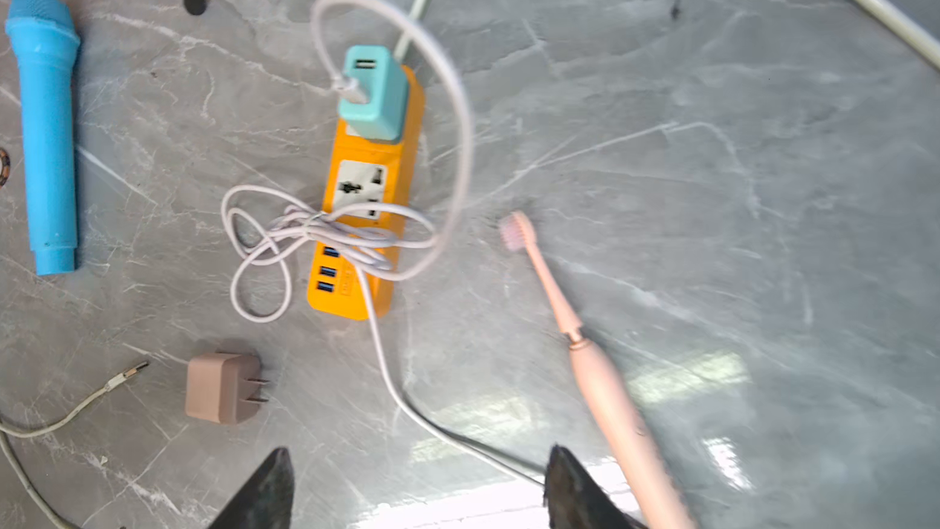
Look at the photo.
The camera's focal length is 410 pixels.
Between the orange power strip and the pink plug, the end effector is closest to the orange power strip.
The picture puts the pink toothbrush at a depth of 23.1 centimetres.
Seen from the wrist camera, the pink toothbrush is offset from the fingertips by 10.1 centimetres right.
